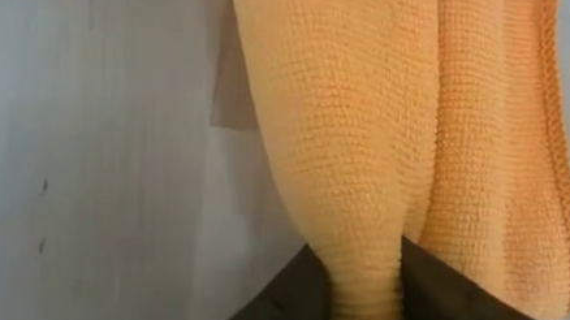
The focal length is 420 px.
**Question:** Which is the more distant of the spot at [487, 99] and the roll at pixel [362, 268]?
**Answer:** the spot at [487, 99]

**Question:** Where along the depth axis is the spot at [376, 50], counting from the camera, in cm?
**Answer:** approx. 9.9 centimetres

**Question:** Estimate the real-world distance between the spot at [487, 99] and the roll at pixel [362, 268]. I need it in cm.
**Answer:** approx. 6.1 centimetres

**Question:** Tell me how far into the scene the spot at [93, 211] sits, measured from the camera. I need it in cm.
**Answer:** approx. 9.5 centimetres

**Question:** Along the viewing direction, how far away is the spot at [156, 199], in cm?
**Answer:** approx. 9.9 centimetres

